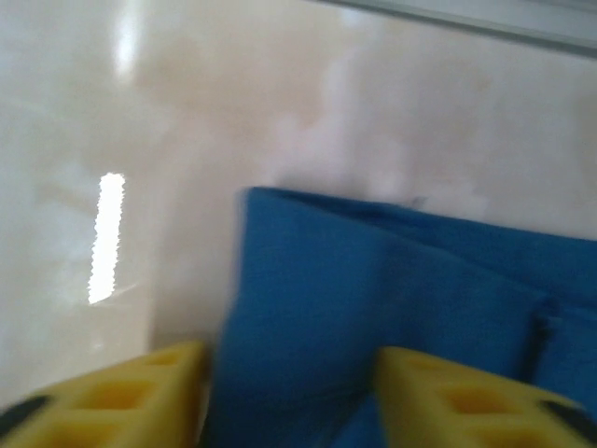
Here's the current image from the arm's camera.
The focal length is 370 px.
What's the camera's distance to the point at (492,49)? Use a full sentence.

The range from the camera to the point at (492,49) is 3.6 inches.

distance from the point at (492,49) to the point at (413,144)? Use a full sentence.

The real-world distance between the point at (492,49) and the point at (413,144) is approximately 1.2 inches.

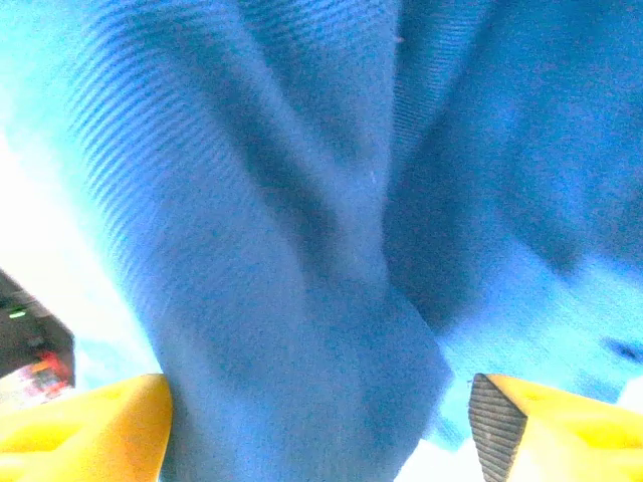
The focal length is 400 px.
What's the camera's distance to the point at (132,427)? Use a full sentence.

The range from the camera to the point at (132,427) is 3.0 inches.

distance from the point at (92,67) to the point at (562,423)? Use a full sentence.

The real-world distance between the point at (92,67) and the point at (562,423) is approximately 3.9 inches.

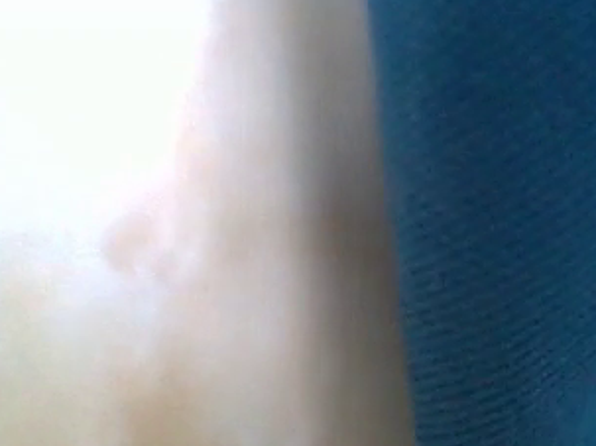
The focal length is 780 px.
What's the camera's distance to the point at (270,118)? Use a full sentence.

The range from the camera to the point at (270,118) is 3.0 inches.

distance from the point at (516,333) to the point at (423,219)? Use a full sentence.

The real-world distance between the point at (516,333) and the point at (423,219) is approximately 0.7 inches.

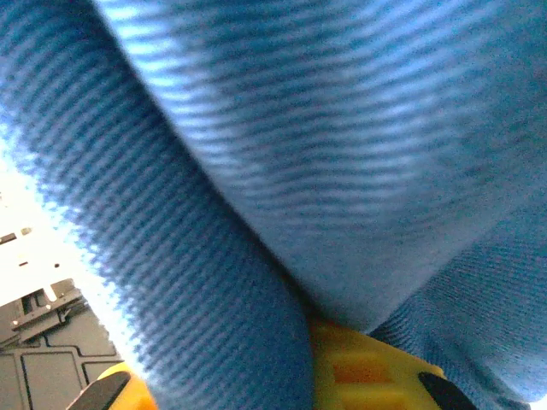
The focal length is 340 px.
What's the camera's distance to the point at (236,322)? Use a full sentence.

The range from the camera to the point at (236,322) is 2.1 inches.

distance from the point at (299,272) to the point at (236,322)? Use a full sentence.

The real-world distance between the point at (299,272) and the point at (236,322) is approximately 0.7 inches.

